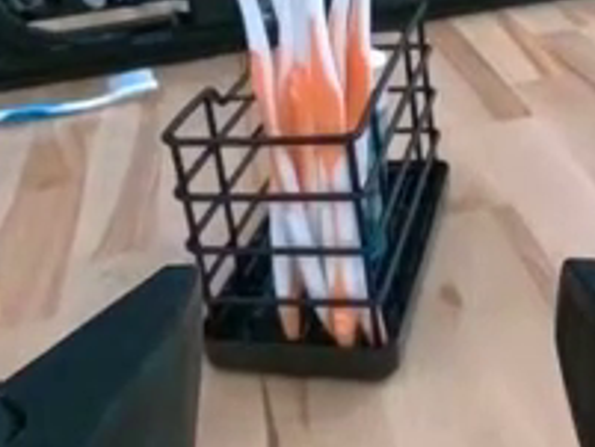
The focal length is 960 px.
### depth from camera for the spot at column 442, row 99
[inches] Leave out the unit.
23.4

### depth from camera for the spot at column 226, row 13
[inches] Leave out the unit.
28.6

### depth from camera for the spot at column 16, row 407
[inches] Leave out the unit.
2.9

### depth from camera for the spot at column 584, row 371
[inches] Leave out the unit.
3.8

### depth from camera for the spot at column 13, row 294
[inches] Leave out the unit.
18.2

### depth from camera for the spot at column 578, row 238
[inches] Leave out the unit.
17.1

